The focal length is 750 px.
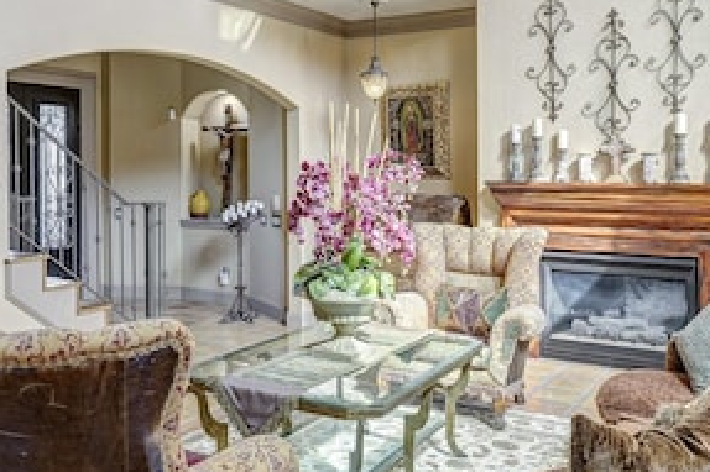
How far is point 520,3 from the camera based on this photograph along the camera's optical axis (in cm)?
590

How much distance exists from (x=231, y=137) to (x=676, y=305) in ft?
15.2

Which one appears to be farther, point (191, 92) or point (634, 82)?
point (191, 92)

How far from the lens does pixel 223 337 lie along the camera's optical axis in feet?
20.9

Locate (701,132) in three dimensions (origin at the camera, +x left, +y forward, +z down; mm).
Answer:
(-2408, 5416, -754)

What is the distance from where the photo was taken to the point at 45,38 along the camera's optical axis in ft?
13.3

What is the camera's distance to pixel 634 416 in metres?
3.27

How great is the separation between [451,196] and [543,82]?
1.47 m

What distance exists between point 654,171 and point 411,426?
10.8 ft

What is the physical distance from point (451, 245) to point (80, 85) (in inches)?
177

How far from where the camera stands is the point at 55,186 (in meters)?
7.54

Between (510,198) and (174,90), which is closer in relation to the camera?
(510,198)

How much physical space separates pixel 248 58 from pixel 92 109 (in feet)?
8.65

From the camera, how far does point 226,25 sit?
555cm

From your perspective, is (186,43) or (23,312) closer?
(23,312)

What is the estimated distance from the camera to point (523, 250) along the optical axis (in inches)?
196

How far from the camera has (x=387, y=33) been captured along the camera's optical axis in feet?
23.6

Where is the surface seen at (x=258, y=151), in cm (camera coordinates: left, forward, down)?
(96, 726, -85)

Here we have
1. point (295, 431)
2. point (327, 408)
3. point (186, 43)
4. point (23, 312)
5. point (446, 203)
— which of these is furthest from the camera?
point (446, 203)

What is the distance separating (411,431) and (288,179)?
4092 mm

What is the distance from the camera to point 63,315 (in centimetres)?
424

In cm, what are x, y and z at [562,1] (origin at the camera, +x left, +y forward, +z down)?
(-159, 576, -183)

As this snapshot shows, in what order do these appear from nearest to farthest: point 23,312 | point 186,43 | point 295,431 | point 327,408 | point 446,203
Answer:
point 327,408 < point 295,431 < point 23,312 < point 186,43 < point 446,203
